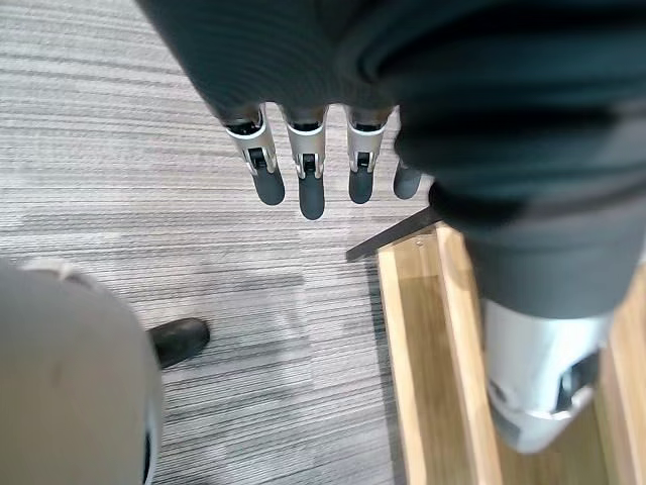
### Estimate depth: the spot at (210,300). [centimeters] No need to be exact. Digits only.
52

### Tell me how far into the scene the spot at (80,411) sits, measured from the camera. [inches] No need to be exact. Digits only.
5

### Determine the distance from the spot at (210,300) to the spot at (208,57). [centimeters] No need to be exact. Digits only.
50

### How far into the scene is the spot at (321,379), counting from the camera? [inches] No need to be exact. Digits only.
22

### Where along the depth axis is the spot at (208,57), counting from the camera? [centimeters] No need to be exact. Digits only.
7

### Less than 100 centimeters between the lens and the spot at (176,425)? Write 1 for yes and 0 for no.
1

